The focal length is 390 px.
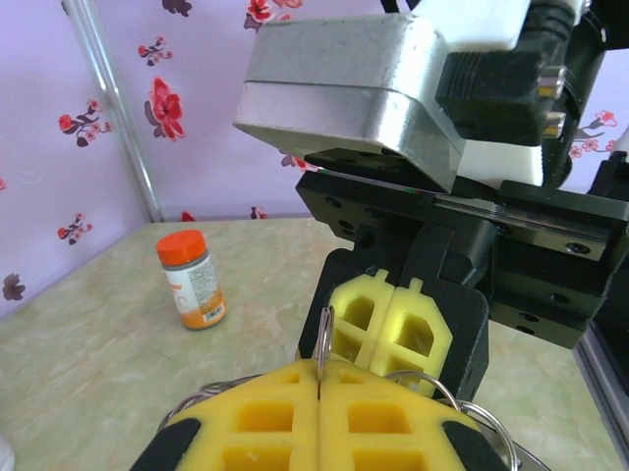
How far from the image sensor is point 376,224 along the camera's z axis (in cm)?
13.5

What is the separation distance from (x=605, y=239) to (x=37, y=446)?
1.433 ft

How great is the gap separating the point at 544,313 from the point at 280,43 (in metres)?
0.122

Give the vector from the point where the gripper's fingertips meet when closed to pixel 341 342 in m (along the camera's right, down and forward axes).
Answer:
(0.008, 0.005, 0.028)

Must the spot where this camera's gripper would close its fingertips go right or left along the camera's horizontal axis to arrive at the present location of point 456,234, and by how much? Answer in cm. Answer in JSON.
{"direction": "right", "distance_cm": 4.0}

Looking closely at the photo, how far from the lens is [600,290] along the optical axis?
114 mm

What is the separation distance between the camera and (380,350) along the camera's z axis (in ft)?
0.372

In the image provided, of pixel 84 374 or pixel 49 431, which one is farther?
pixel 84 374

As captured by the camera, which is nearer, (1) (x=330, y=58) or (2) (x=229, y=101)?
(1) (x=330, y=58)

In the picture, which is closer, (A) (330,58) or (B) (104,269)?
(A) (330,58)

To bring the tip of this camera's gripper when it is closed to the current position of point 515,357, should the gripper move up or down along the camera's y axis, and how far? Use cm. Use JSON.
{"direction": "down", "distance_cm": 8.0}

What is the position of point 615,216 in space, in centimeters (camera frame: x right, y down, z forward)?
(7.7, -0.5, 9.8)

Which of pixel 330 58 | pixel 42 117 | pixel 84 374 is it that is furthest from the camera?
pixel 42 117

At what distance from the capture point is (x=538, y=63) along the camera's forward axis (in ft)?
0.201

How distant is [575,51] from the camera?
0.481ft

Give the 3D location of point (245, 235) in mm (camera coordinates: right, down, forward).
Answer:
(-122, 1, 681)

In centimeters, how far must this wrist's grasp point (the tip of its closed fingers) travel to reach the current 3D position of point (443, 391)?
3.6

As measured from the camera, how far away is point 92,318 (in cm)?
51.0

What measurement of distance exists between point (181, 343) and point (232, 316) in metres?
0.066

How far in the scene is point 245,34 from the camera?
0.651 meters

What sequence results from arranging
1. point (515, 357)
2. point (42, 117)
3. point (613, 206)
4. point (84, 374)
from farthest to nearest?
1. point (42, 117)
2. point (84, 374)
3. point (515, 357)
4. point (613, 206)

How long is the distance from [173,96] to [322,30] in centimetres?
75.2

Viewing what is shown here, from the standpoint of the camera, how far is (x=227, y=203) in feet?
2.665

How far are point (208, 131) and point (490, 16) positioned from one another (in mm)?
744

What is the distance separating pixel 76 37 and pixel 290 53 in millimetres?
817

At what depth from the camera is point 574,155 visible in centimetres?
59.1

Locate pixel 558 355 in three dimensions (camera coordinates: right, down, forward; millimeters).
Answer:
(215, 106, 336)
